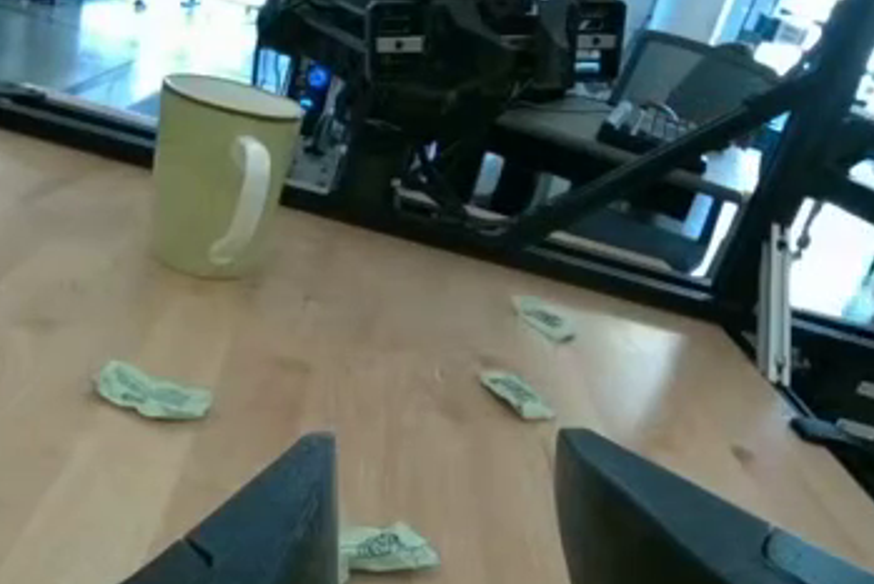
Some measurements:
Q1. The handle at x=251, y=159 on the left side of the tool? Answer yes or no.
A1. Yes

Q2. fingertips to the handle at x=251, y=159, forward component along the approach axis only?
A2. The gripper's remaining advance to be level with the handle at x=251, y=159 is 15.5 in.

